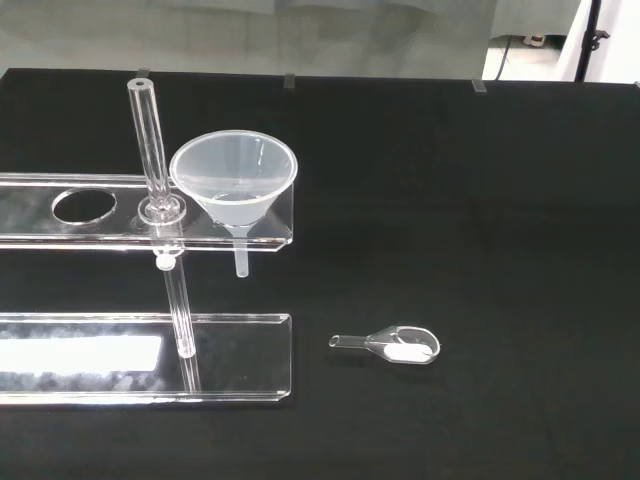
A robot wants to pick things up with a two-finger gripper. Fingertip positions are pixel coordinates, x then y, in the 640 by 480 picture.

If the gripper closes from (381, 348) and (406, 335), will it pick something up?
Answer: No

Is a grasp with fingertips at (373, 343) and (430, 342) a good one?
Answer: No

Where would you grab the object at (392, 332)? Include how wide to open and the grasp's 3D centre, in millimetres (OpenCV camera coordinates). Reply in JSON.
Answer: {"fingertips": [[401, 320], [403, 366]], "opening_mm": 57, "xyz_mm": [78, 100, 601]}

